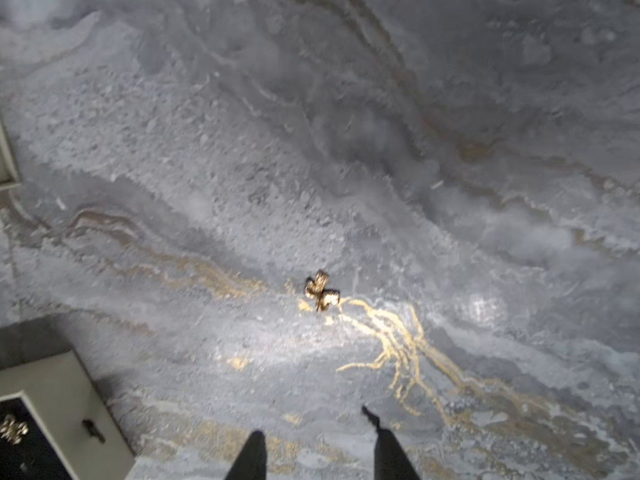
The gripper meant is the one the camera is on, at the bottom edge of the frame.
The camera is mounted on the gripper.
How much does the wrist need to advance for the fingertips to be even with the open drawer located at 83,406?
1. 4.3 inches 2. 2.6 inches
2
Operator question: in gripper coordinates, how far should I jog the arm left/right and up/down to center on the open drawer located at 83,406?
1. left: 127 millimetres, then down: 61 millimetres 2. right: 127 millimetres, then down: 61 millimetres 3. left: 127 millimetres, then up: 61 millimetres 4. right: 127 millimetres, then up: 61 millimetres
1
